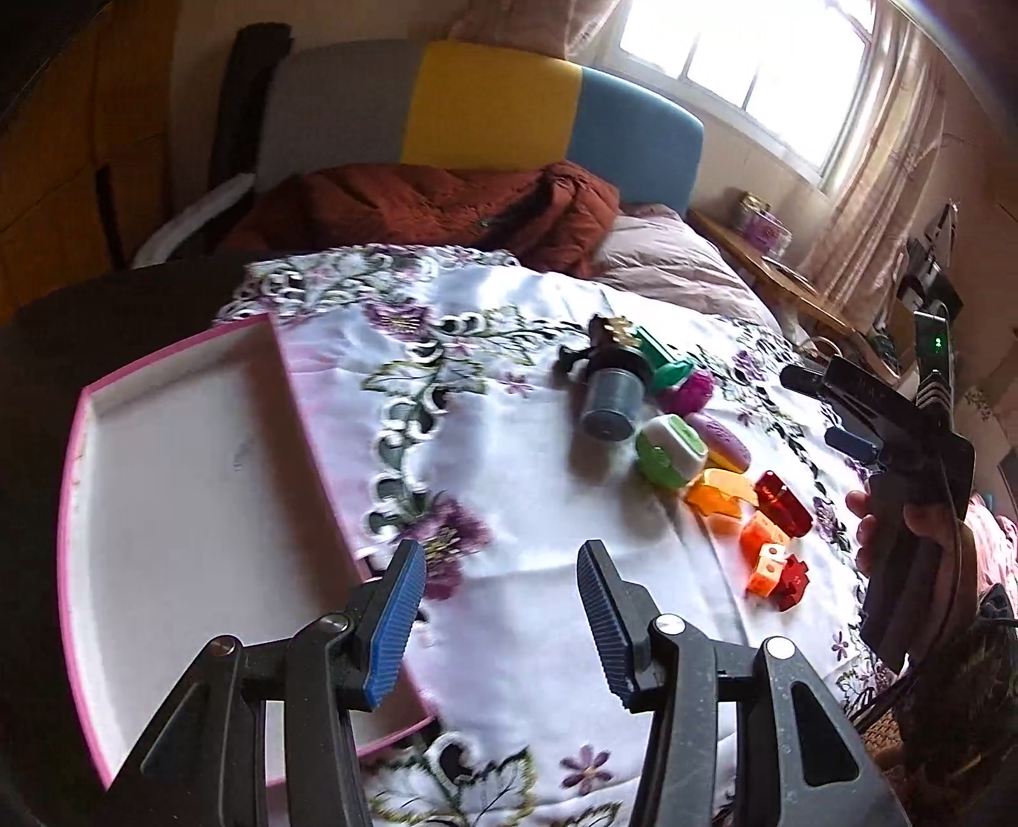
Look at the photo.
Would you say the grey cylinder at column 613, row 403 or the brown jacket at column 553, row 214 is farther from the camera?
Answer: The brown jacket
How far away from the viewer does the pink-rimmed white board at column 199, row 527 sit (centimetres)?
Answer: About 17.6 cm
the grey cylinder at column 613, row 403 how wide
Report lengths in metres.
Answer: About 0.040 m
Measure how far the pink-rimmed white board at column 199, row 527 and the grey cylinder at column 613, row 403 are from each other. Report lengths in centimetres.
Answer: About 28.0 cm
